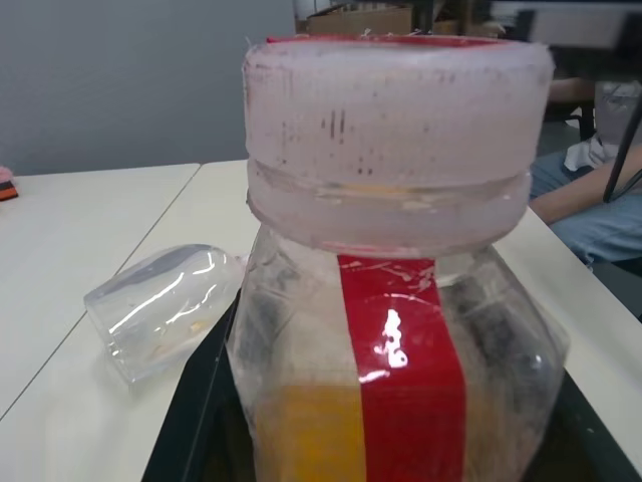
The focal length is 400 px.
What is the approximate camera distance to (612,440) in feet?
0.203

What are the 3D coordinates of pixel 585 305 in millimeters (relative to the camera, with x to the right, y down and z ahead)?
(182, 44, 273)

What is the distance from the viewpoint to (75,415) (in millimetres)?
230

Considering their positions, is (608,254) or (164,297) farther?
(608,254)

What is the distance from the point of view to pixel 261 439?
64mm

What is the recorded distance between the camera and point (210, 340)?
7.1 centimetres

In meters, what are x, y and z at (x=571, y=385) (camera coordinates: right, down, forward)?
(0.043, 0.025, 0.068)

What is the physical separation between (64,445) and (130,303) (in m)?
0.082

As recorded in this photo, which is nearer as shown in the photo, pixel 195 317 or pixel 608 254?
pixel 195 317

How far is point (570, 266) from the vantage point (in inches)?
12.27

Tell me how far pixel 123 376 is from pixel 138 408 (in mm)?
27

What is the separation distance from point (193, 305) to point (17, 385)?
0.413ft

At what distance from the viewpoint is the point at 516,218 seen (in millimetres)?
67

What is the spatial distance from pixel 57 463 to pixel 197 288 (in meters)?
0.115

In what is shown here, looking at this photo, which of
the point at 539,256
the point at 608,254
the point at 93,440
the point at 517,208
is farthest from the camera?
the point at 608,254

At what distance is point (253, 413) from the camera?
6.3 cm

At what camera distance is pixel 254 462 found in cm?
6.5

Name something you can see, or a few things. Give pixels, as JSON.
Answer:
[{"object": "wine glass", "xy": [161, 312]}]
